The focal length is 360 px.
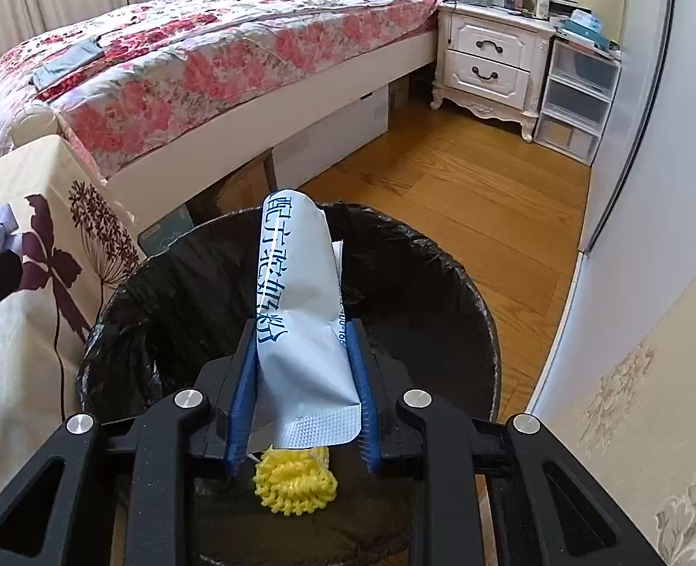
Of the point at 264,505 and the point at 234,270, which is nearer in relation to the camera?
the point at 264,505

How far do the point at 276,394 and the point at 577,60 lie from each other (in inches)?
67.63

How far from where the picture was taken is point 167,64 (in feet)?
1.860

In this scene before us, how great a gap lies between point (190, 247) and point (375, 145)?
127.4 cm

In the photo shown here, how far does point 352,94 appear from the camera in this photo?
1.134 m

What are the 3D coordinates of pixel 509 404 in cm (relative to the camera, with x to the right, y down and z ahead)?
(37.4, 28.5, 74.6)

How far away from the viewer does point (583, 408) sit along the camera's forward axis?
376 mm

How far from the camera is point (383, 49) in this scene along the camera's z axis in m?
1.131

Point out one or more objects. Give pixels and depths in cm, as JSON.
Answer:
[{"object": "yellow knobbly ball", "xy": [297, 485], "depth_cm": 20.8}, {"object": "white powder sachet", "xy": [301, 314], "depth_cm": 11.1}]

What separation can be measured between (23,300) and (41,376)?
0.166ft

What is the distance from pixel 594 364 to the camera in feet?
1.683

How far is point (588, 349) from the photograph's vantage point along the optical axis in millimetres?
588

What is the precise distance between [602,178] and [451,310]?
1.196 meters

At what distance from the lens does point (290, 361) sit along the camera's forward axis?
9.8cm

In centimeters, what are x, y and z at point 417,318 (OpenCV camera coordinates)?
(5.7, 2.9, 29.3)

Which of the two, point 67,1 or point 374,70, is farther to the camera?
point 67,1

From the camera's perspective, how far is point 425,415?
0.075 metres

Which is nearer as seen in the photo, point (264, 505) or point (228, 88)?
point (264, 505)
